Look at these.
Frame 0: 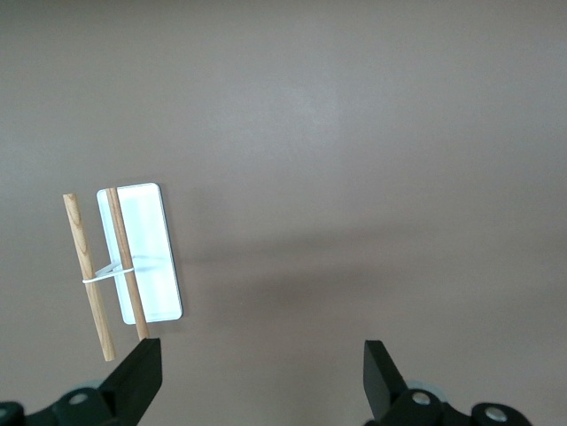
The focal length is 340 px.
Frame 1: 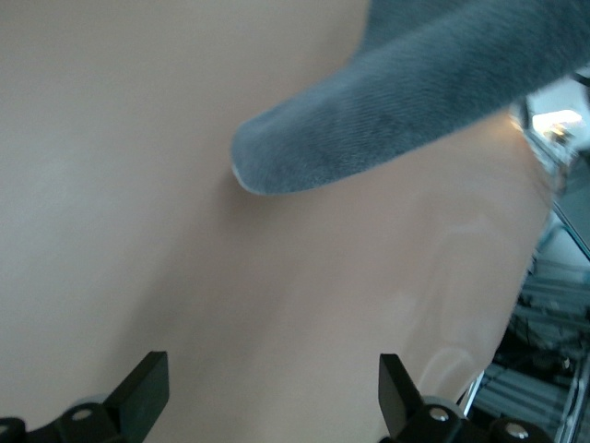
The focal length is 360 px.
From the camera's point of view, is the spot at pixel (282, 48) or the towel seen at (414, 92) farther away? spot at pixel (282, 48)
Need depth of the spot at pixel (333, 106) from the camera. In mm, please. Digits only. 263
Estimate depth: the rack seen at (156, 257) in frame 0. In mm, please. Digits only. 534
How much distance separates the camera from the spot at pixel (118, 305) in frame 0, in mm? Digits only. 556
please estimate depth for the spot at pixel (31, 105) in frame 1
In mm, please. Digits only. 349
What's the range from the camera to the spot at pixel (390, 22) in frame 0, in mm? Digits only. 473
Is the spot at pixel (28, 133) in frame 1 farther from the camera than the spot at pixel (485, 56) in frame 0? no
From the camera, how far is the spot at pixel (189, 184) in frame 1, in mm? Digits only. 425
